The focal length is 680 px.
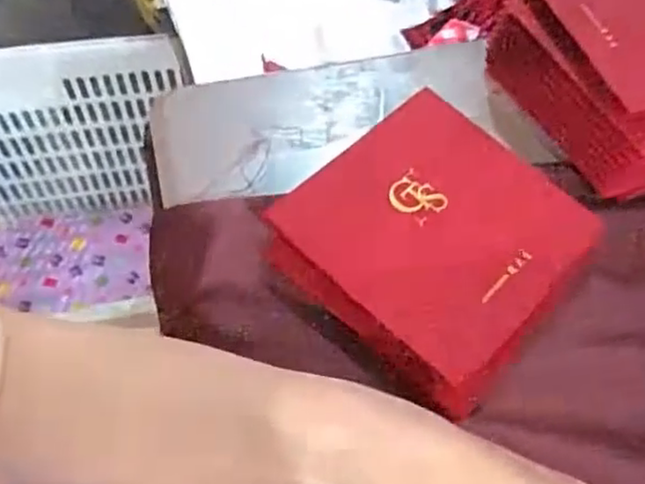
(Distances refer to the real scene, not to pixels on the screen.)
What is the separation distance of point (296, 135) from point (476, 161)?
11.8cm

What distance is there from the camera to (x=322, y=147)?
428 mm

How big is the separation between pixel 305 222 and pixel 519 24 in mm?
216

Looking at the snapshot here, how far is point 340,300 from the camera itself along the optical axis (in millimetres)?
367

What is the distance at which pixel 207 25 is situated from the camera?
1.159 metres

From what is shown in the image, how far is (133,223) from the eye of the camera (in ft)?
4.301

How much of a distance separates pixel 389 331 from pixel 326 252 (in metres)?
0.055

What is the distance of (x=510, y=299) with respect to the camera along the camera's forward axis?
354 mm

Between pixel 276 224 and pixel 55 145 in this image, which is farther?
pixel 55 145

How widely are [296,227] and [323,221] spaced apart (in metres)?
0.015

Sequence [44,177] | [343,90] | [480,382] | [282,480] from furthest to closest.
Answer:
[44,177]
[343,90]
[480,382]
[282,480]

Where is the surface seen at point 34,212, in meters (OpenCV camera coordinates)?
(-0.527, -0.054, 1.270)

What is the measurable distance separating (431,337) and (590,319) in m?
0.087

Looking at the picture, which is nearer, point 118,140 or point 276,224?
point 276,224

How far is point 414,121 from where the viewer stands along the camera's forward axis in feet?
1.308

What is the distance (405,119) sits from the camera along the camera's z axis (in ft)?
1.309

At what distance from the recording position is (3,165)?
1.173m

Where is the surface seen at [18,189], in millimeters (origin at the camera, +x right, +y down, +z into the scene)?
(-538, -93, 1225)

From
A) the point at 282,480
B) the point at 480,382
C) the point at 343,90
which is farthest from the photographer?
the point at 343,90

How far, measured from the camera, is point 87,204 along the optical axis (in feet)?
4.186

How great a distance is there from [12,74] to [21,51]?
0.052 metres

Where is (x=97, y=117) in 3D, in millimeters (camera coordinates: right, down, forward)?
(-366, -203, 1121)

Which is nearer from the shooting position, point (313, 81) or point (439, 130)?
point (439, 130)
